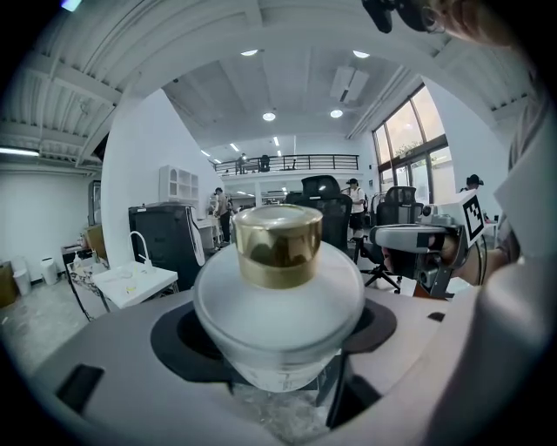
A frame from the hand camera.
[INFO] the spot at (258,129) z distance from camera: 17.9 feet.
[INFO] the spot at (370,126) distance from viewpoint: 14.5 feet.
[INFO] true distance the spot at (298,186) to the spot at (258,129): 11.1 feet.
